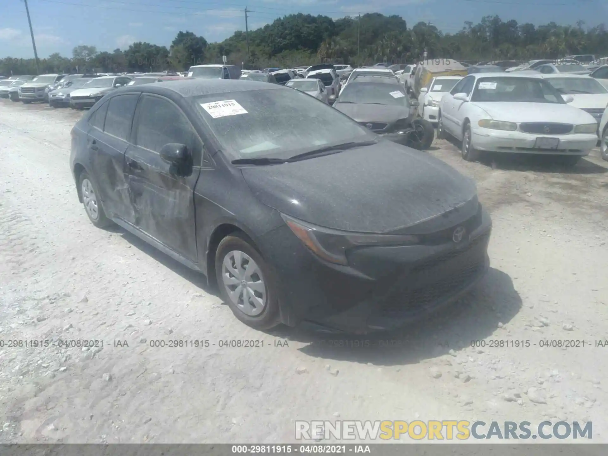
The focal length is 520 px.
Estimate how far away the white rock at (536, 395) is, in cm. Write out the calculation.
Opposite edges: (527, 392), (546, 400)
Real size ~ 12.2 cm
Size in the image = sqrt((546 - 527)**2 + (400 - 392)**2) = 21 px
Distance = focal length * real size / size in the image = 520 * 12.2 / 21 = 302.1 cm
